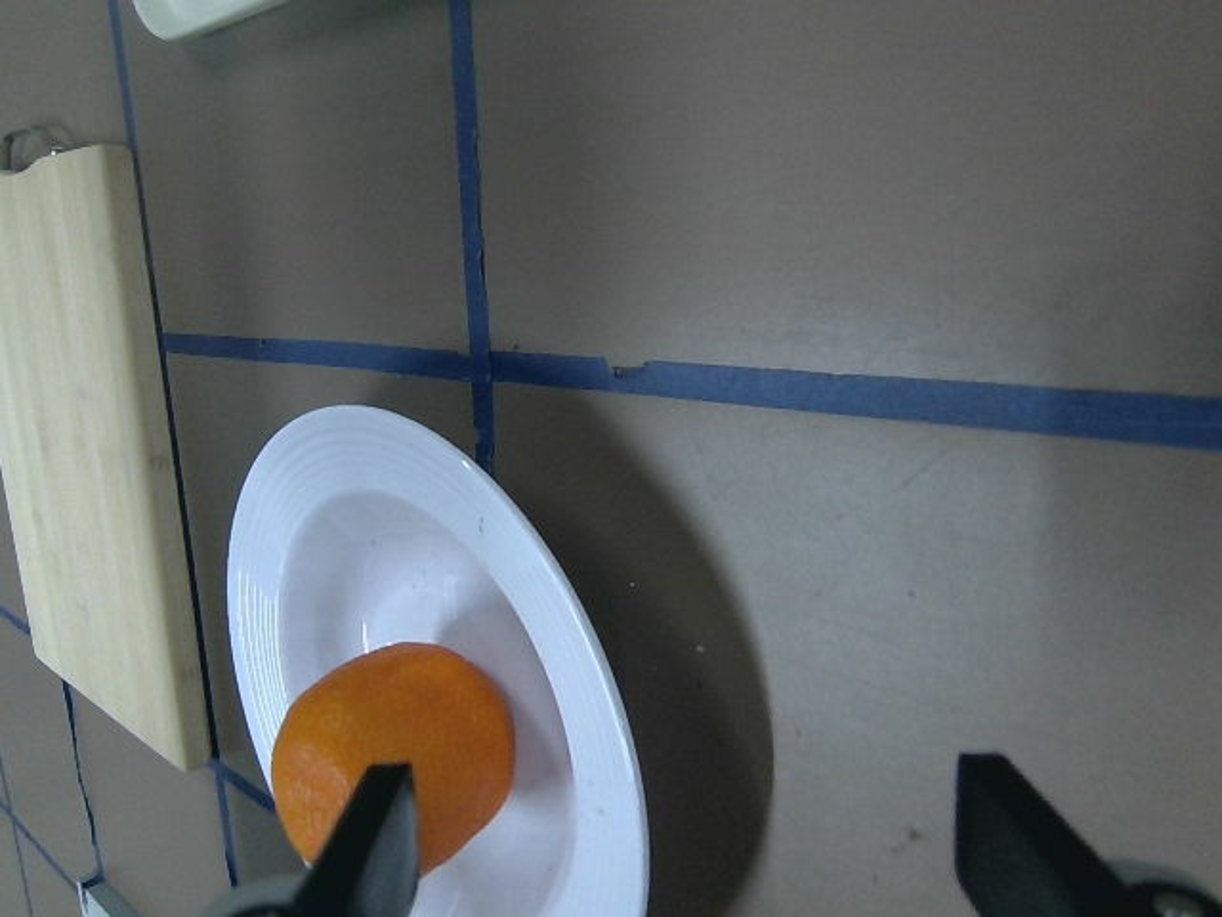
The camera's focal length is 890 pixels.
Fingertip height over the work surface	8 centimetres
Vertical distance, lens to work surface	20 centimetres
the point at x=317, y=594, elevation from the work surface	2 centimetres
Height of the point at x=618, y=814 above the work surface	4 centimetres
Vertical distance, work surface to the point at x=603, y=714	4 centimetres
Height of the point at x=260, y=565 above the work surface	3 centimetres
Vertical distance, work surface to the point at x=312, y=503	3 centimetres
